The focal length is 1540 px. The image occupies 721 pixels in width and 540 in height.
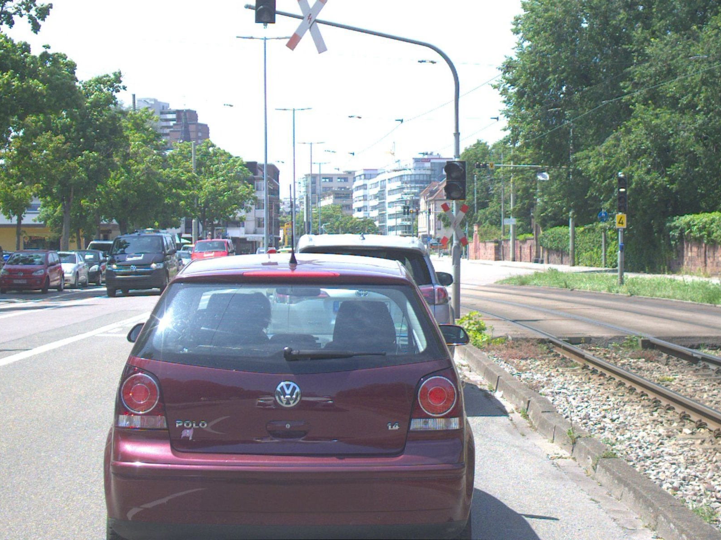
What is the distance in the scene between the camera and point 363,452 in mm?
6266

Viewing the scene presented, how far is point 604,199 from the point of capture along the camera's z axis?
7891 centimetres

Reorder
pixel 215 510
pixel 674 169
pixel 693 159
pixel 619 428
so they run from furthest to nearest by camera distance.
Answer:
pixel 674 169 → pixel 693 159 → pixel 619 428 → pixel 215 510

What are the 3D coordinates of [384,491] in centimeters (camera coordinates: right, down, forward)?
(10, 89, 625)

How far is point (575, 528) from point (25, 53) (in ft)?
136

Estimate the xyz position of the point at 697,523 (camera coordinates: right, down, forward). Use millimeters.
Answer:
(1760, 1316, 8071)

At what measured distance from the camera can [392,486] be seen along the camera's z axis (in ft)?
20.3

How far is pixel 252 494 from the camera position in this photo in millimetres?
6286

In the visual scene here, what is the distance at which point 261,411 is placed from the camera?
20.6ft

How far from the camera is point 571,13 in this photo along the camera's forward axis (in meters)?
70.1

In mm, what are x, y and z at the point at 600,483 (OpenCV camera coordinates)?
(1596, 1414, 10280)

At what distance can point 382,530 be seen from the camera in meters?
6.19

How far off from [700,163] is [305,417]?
61.8 m

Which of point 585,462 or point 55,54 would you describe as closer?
point 585,462

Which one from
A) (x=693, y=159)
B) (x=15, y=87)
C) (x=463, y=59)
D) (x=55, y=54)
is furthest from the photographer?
(x=693, y=159)

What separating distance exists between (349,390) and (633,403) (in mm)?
9369

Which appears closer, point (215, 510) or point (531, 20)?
point (215, 510)

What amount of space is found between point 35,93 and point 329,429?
1722 inches

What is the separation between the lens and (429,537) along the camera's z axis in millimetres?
6257

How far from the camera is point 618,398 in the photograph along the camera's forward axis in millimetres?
15572

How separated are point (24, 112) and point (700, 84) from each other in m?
29.5

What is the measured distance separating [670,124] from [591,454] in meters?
57.1

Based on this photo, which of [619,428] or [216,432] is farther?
[619,428]
